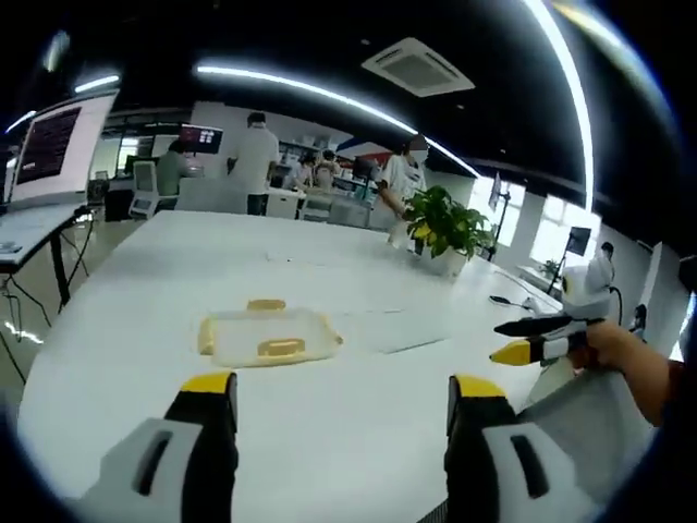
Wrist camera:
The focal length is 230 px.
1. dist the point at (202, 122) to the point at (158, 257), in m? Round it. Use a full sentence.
The 3D distance between the point at (202, 122) and the point at (158, 257) comes to 5.75 m.
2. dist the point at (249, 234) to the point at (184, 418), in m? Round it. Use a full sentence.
The 3D distance between the point at (249, 234) and the point at (184, 418) comes to 0.77 m.
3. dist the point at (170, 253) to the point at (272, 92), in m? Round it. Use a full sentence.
The 3D distance between the point at (170, 253) and the point at (272, 92) comes to 5.21 m.
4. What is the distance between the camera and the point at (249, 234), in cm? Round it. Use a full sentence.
The point at (249, 234) sits 76 cm from the camera.
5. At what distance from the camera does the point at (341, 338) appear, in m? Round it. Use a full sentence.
In camera coordinates, the point at (341, 338) has a depth of 0.35 m.
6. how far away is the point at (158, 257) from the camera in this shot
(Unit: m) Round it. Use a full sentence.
The point at (158, 257) has a depth from the camera of 0.42 m.
